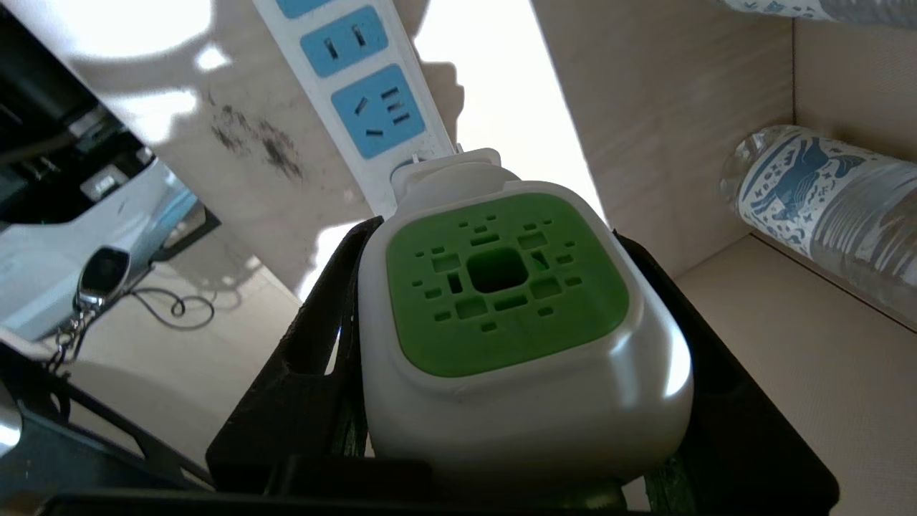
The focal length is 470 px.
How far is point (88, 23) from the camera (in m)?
0.20
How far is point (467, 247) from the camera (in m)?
0.08
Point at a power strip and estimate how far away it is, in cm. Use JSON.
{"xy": [352, 59], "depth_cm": 20.6}
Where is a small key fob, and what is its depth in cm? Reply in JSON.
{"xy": [103, 276], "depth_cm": 37.8}
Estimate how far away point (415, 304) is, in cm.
7.7
